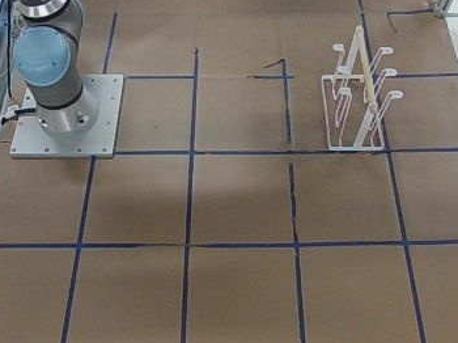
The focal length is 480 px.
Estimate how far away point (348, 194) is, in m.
1.12
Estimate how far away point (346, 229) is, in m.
1.08
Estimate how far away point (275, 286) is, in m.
1.01
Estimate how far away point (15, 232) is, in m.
1.08
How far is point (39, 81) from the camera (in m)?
1.04
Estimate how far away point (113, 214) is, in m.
1.10
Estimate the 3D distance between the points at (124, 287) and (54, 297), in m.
0.15
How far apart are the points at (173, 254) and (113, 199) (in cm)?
20.0
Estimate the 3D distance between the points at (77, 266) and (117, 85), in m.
0.49
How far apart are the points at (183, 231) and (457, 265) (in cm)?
59.5
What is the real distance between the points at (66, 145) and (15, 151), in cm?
12.5
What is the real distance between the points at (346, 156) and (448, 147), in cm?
25.2
